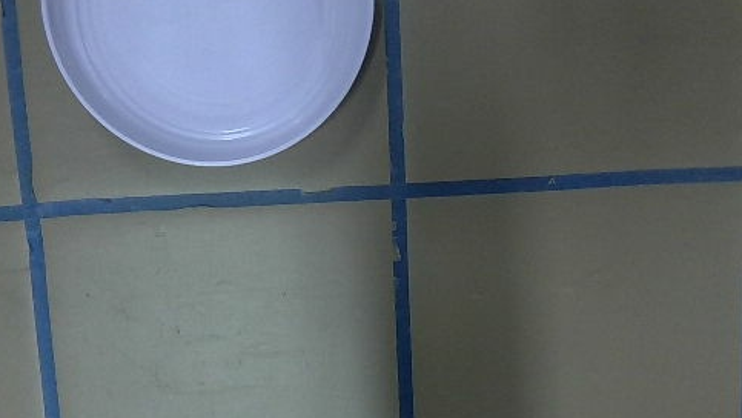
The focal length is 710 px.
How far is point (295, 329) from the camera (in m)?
0.48
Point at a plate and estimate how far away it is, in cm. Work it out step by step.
Location: (206, 6)
Opposite edges: (45, 24), (371, 24)
Size in pixels = 371 - 45 = 326 px
True size ≈ 19.7 cm
Depth = focal length * true size / size in pixels = 710 * 19.7 / 326 = 42.9 cm
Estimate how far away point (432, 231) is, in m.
0.47
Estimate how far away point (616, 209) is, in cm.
47.7
